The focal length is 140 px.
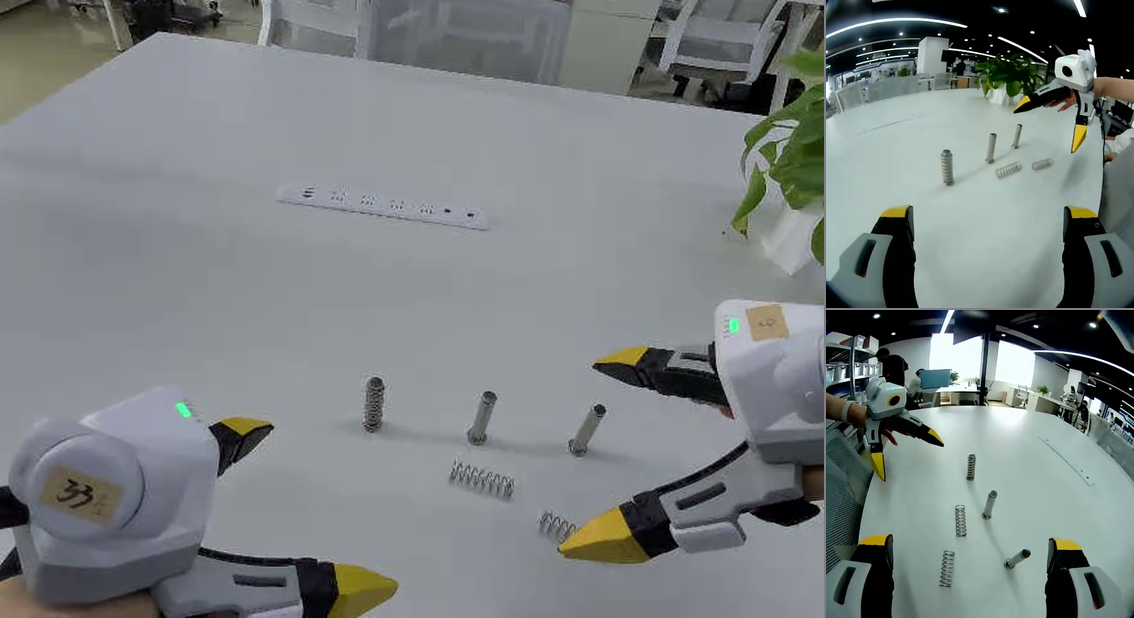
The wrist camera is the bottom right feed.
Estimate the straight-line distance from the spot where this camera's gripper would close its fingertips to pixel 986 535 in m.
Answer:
0.078

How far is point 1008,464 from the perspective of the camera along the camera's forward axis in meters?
0.339

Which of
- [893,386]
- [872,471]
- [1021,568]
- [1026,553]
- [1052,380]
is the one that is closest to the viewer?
[1026,553]

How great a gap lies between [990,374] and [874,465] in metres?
4.754

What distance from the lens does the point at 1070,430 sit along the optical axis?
75.6 centimetres

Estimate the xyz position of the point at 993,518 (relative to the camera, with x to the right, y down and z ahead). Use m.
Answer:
(0.023, 0.090, 0.212)

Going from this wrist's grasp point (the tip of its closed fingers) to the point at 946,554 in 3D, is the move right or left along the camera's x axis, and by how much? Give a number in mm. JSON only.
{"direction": "left", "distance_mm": 36}

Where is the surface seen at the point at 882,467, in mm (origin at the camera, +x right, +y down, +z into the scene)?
(-150, 2, 173)

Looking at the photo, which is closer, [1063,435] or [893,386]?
[893,386]

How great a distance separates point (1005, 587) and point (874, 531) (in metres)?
0.218

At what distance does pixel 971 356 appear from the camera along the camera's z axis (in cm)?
325.9

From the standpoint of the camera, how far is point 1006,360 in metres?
3.530

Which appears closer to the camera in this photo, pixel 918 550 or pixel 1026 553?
pixel 1026 553

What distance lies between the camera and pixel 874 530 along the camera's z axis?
0.153 meters

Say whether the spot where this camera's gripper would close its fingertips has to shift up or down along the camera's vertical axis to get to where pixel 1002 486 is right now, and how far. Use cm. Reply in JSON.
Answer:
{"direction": "up", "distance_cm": 2.4}

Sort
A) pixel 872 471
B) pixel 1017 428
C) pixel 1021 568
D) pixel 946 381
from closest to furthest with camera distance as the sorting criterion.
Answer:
pixel 1021 568 → pixel 872 471 → pixel 1017 428 → pixel 946 381

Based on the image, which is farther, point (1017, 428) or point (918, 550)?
point (1017, 428)

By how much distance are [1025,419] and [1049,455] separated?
1.204 feet

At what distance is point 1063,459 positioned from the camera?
41.2cm

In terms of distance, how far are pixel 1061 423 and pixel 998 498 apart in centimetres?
90.5

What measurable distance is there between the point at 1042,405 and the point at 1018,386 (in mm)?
1217

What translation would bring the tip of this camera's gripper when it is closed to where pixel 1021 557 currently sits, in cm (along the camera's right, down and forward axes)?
(5.7, 3.1, 0.0)

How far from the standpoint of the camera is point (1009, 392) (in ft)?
13.476

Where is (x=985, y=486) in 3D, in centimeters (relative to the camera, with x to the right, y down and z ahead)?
(1.2, 4.4, 27.1)

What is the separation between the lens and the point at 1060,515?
0.749 feet

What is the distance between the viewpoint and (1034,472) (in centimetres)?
32.7

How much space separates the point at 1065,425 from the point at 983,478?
0.866 meters
